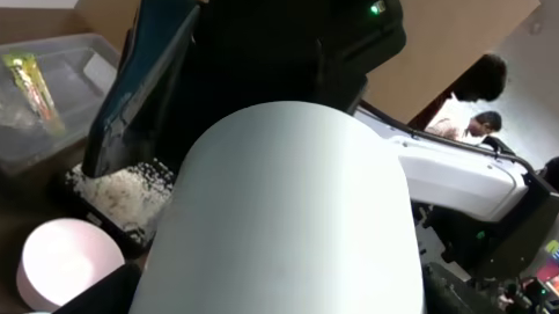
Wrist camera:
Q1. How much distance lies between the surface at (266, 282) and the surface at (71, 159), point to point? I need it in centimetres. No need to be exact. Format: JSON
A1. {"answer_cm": 63}

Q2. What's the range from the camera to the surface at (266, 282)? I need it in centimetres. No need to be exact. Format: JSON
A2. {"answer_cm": 6}

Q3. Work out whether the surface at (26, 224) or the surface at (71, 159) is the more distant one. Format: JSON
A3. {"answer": "surface at (71, 159)"}

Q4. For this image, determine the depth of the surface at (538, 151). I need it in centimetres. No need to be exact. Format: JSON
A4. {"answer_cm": 376}

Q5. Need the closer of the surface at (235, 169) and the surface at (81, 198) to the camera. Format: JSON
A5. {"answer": "surface at (235, 169)"}

